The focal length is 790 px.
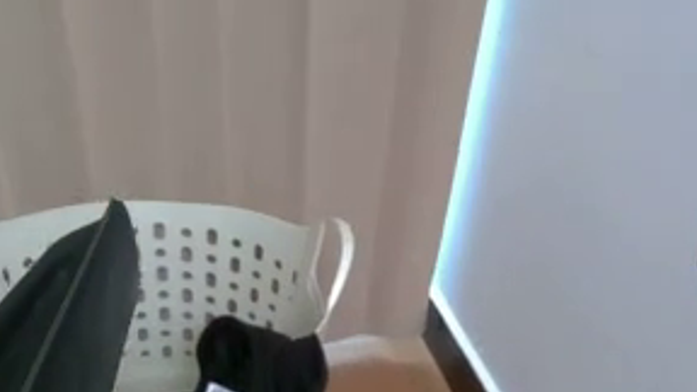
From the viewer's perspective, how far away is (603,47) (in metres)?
0.79

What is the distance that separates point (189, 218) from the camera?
3.339 feet

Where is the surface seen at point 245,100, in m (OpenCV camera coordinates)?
(-0.122, -0.113, 0.971)

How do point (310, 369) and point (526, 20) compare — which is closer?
point (310, 369)

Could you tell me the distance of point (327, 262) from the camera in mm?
937

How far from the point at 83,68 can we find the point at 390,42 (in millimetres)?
361

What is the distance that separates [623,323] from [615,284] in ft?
0.13

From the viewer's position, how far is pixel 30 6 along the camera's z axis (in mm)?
848

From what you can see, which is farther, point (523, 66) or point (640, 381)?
point (523, 66)

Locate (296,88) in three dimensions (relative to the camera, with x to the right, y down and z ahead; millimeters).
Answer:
(-61, -128, 978)

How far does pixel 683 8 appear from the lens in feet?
2.24

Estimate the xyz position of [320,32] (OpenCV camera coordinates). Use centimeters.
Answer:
(-3.0, -18.8, 94.7)

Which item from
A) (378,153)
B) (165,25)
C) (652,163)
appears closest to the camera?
(652,163)

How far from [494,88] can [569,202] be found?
0.688 ft

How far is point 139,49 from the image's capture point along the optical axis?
90.5cm

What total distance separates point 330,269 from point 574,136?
1.036ft

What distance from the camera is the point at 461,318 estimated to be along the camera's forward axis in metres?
1.16

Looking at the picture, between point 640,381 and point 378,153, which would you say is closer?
point 640,381

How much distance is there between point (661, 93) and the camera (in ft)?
2.34

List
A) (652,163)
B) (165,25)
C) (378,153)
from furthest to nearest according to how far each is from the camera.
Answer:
(378,153), (165,25), (652,163)

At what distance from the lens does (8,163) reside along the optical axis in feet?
3.00

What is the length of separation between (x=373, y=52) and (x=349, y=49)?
0.110ft

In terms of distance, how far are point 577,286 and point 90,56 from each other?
59.6 cm
